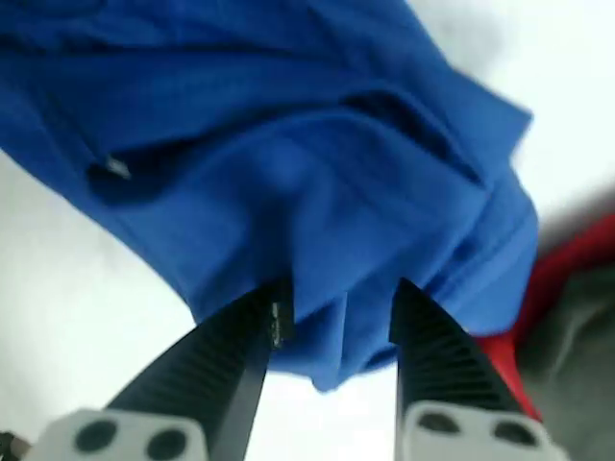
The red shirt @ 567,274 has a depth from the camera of 14.3 centimetres.
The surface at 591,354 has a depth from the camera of 12.9 centimetres.
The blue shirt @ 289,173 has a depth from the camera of 12.8 centimetres.
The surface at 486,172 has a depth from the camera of 11.7 centimetres.
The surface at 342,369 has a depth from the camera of 14.6 centimetres.
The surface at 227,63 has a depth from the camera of 11.6 centimetres.
